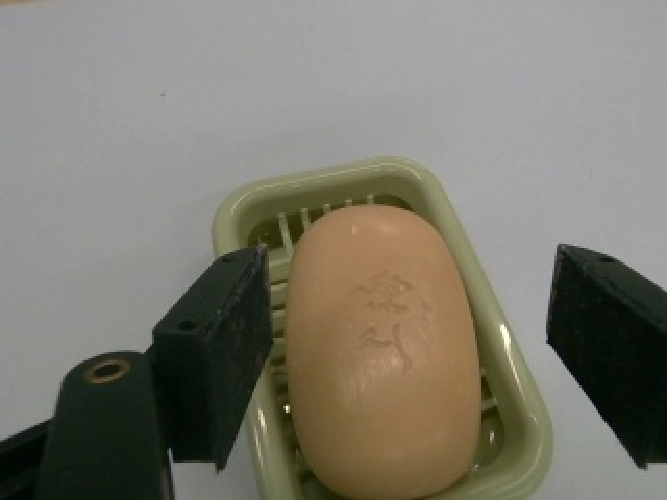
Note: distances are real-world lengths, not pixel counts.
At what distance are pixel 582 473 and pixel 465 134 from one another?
0.155 meters

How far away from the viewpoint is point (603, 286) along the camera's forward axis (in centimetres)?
7.7

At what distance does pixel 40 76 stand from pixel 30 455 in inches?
9.00

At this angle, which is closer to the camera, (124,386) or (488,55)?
(124,386)

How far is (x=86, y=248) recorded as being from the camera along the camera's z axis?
0.187 m

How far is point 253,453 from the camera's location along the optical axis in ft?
0.408

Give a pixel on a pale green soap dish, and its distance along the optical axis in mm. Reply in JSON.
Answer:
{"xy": [234, 209], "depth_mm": 160}

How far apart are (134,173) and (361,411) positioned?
151 millimetres

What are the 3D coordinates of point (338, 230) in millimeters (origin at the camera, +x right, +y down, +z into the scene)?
(2, -6, 142)

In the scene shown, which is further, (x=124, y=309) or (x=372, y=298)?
(x=124, y=309)

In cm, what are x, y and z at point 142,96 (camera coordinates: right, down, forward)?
(-9.3, -7.5, 22.8)

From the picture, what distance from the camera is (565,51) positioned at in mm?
255

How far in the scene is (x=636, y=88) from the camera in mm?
243

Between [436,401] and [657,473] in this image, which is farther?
[657,473]

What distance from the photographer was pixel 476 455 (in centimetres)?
13.4

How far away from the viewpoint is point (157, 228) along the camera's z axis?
7.59 inches

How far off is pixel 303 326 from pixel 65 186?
0.137 m

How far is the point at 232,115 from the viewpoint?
0.224 meters
